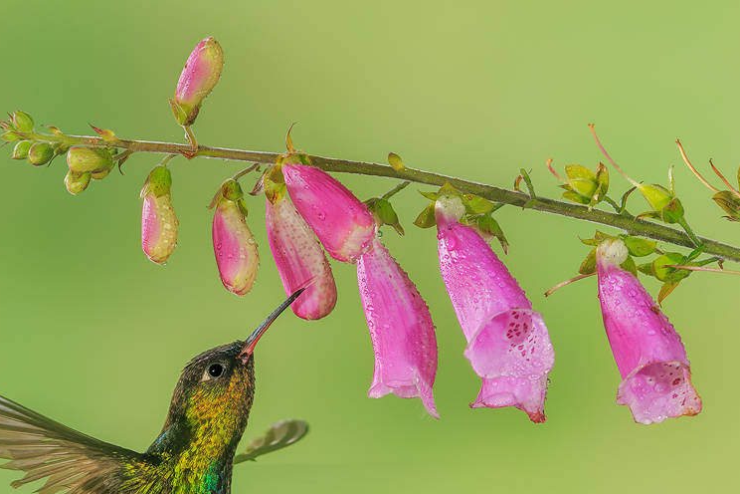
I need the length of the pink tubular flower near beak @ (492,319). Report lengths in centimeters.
Somewhere around 5.4 cm.
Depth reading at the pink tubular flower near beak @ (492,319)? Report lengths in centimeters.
Looks like 25.5 cm.
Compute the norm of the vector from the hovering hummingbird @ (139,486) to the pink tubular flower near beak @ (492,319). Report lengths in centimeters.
I get 9.6 cm.
